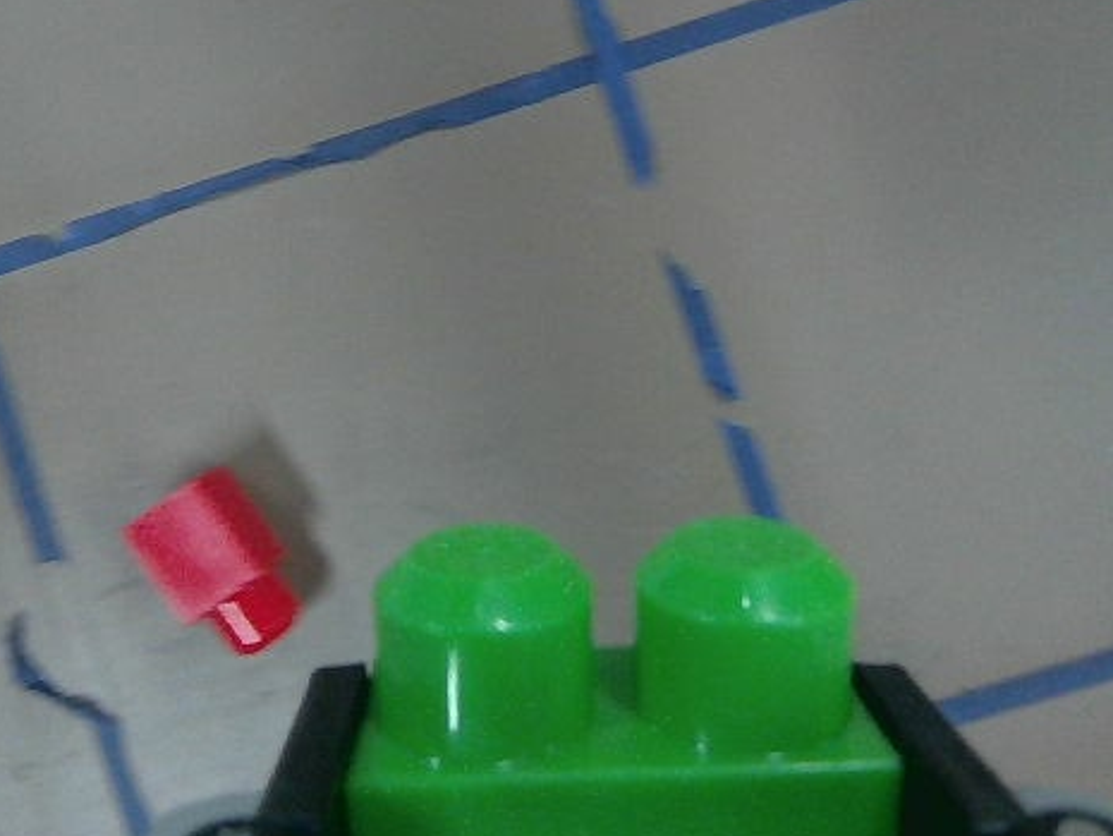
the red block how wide approximately 3.8 cm
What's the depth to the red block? approximately 34.9 cm
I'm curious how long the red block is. approximately 5.6 cm
